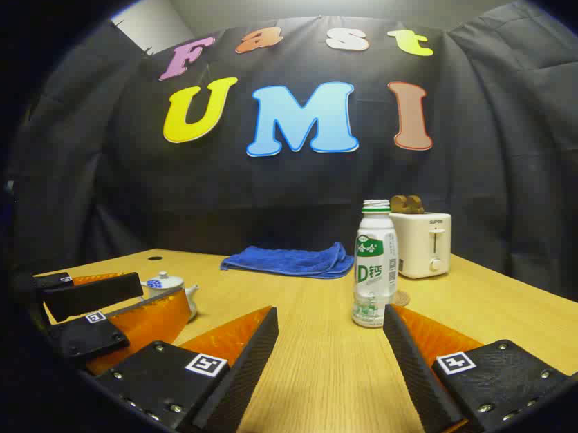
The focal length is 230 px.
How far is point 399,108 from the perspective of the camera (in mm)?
563

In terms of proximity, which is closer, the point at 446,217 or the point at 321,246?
the point at 446,217

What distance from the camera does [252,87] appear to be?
0.602 meters

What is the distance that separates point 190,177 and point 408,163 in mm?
723

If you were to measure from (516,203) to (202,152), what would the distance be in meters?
1.050

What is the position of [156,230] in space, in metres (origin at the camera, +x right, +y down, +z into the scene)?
(-0.493, 0.057, 0.711)

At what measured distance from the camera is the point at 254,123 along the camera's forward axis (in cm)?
63.3

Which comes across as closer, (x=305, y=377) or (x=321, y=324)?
(x=305, y=377)

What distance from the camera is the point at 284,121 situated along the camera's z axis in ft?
2.004

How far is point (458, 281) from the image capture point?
35.6cm

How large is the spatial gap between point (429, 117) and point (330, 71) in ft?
1.215

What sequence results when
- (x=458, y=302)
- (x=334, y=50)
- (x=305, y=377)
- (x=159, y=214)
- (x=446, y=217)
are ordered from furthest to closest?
(x=159, y=214) > (x=334, y=50) > (x=446, y=217) > (x=458, y=302) > (x=305, y=377)

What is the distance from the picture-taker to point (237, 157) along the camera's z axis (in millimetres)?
666

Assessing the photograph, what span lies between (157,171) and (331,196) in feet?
2.103

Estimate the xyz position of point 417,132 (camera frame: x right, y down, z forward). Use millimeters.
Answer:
(400, -313, 576)

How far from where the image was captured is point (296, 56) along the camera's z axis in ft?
1.834

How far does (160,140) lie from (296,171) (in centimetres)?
56.9

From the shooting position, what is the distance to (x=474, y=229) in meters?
0.564

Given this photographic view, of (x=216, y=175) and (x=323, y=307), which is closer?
(x=323, y=307)

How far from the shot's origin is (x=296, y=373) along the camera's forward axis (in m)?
0.177

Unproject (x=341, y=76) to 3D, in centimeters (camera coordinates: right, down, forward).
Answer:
(14.4, -51.1, 56.1)

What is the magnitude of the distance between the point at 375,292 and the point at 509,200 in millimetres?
641

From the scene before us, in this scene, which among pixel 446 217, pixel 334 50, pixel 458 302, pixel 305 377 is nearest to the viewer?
pixel 305 377
